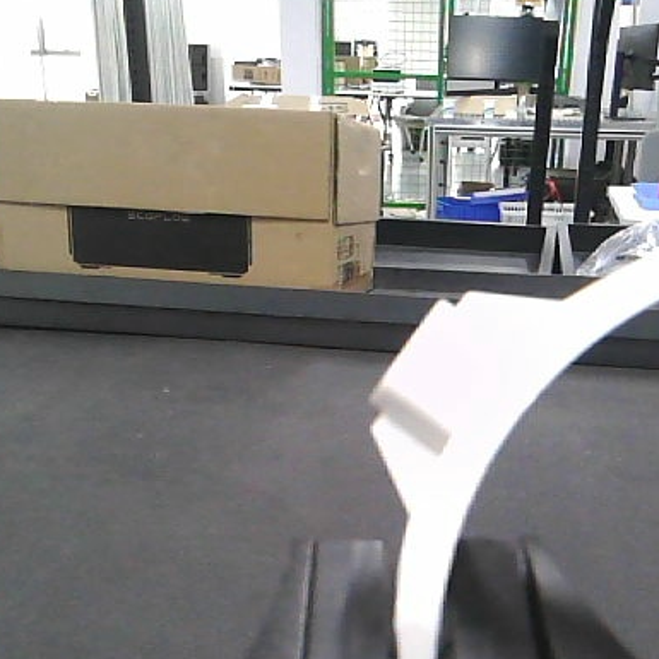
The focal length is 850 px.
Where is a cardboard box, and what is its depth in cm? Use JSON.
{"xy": [151, 192], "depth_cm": 107.4}
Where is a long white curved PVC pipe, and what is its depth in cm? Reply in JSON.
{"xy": [481, 356], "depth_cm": 11.5}
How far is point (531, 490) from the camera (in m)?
0.75
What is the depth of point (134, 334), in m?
1.13
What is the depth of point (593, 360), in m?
1.02
